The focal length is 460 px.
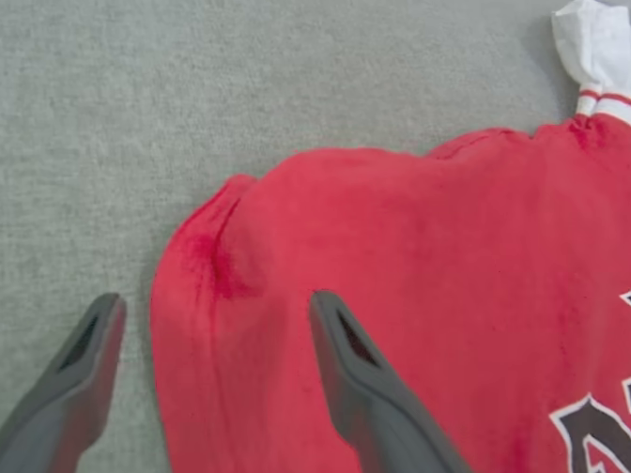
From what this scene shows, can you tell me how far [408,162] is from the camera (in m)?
0.182

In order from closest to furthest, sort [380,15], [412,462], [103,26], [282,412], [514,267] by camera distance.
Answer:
[412,462]
[282,412]
[103,26]
[514,267]
[380,15]

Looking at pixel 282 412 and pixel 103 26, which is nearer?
pixel 282 412

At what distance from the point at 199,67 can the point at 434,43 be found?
0.137 metres

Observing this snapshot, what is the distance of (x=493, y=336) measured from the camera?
18.1cm

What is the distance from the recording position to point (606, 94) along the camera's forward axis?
0.282m

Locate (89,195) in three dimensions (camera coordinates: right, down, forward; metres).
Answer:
(-0.067, -0.012, 0.130)

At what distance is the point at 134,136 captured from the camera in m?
0.146

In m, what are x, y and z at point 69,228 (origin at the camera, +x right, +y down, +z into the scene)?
(-0.070, -0.002, 0.123)

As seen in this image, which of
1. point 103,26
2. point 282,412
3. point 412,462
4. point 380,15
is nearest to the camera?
point 412,462

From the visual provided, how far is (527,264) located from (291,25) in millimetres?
138

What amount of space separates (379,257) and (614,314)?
0.395ft

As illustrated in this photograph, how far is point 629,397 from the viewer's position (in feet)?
0.691

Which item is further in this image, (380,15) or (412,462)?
(380,15)

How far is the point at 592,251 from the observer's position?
0.746ft

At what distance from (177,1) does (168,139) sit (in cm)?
7.1

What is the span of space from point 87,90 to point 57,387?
0.111m

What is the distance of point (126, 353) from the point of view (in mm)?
118

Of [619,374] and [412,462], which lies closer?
[412,462]

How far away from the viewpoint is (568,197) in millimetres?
232

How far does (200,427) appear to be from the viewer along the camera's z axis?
0.391 feet

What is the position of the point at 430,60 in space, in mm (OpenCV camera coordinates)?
(54, -86, 247)

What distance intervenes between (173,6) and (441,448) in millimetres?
180
